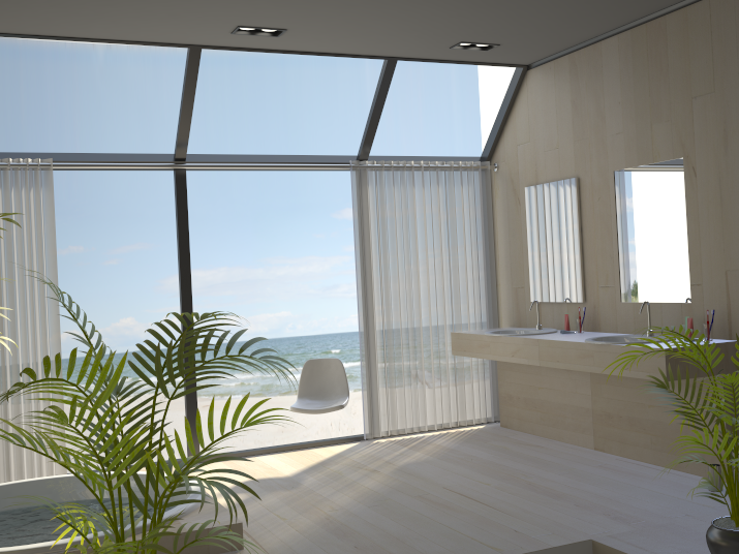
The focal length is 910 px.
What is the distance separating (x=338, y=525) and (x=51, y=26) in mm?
3211

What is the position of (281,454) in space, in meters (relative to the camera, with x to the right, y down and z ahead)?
(-0.62, 1.26, 6.59)

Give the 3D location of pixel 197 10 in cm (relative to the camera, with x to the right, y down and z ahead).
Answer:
(-95, -147, 508)

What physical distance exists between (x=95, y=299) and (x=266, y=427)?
3802 millimetres

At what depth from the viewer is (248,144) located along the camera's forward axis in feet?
55.5

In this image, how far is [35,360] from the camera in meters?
5.92

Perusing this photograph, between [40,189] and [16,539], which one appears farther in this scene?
[40,189]

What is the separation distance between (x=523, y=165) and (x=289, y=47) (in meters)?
2.06

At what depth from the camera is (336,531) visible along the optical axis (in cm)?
452

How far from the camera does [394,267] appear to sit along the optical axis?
6931mm

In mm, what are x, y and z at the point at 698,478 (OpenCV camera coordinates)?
(1864, 1141, 5132)

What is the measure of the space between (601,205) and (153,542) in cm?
423

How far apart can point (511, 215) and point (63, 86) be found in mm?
11248

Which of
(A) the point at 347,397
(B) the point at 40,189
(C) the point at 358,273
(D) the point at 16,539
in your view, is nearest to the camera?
(D) the point at 16,539

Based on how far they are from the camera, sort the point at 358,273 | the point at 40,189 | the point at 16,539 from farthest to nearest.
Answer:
1. the point at 358,273
2. the point at 40,189
3. the point at 16,539

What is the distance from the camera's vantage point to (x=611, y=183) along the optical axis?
597cm

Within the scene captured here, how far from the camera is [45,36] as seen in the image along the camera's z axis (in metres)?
5.46

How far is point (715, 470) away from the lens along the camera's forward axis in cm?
358

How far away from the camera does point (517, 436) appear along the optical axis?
6.72 meters

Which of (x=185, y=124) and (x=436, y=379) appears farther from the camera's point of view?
(x=436, y=379)

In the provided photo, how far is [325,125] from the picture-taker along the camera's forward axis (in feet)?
56.3

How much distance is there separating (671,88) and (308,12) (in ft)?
7.22

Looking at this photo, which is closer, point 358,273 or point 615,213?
point 615,213
